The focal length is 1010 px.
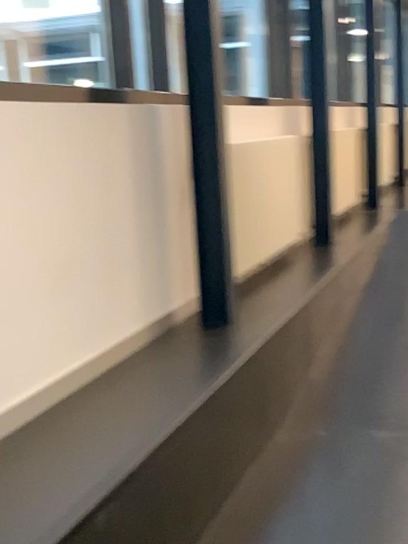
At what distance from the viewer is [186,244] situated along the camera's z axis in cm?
500

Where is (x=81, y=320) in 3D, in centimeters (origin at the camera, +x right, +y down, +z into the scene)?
(-49, 20, 407)

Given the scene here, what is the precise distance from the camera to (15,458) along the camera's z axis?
9.54 ft

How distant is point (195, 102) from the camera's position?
482cm

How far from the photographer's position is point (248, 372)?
457 centimetres

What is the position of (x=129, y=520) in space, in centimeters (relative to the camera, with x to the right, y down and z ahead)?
(-22, 73, 294)

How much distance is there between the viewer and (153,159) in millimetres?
4829

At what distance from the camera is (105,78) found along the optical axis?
4627 mm

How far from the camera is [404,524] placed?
3.48m

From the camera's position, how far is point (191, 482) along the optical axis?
3.55 metres

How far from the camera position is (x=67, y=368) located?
388 cm
